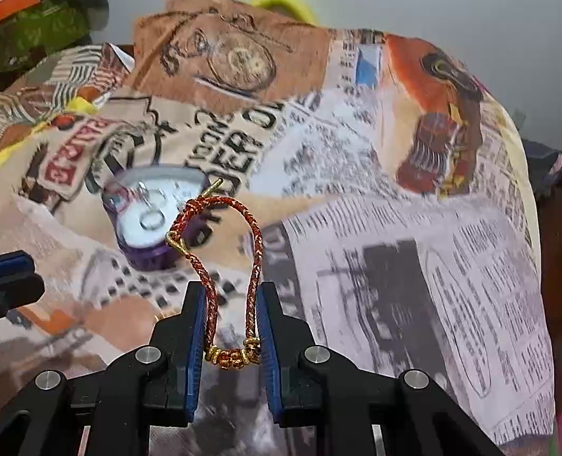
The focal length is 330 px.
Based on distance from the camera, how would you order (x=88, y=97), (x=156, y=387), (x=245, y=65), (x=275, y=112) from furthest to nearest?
(x=88, y=97) → (x=245, y=65) → (x=275, y=112) → (x=156, y=387)

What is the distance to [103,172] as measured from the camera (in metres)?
0.304

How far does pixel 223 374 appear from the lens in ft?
0.561

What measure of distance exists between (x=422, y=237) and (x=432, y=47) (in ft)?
1.830

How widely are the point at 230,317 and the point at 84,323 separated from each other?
0.331 ft

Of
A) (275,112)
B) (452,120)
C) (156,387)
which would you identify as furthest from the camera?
(452,120)

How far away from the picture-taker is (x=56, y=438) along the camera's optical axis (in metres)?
0.046

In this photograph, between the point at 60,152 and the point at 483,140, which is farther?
the point at 483,140

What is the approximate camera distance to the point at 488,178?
38.7 centimetres

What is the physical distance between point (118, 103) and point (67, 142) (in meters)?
0.200

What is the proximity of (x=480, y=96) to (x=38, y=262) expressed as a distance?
727 mm

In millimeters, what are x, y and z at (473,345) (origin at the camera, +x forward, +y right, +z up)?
(209, 153, -91)

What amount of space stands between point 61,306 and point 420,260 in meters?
0.295

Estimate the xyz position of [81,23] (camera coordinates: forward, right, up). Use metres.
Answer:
(1.206, -0.989, 1.071)

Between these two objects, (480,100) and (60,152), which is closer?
(60,152)

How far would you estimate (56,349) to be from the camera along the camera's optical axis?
16.1 cm

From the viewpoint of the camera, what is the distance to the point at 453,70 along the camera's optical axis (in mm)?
535

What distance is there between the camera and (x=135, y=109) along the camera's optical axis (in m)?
0.484

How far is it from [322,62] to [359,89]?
18.6 cm

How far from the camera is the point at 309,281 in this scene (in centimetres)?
22.0

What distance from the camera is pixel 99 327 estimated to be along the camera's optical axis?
7.05 inches

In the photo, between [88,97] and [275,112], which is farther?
[88,97]

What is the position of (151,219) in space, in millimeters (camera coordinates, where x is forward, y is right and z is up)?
(258, -109, 6)
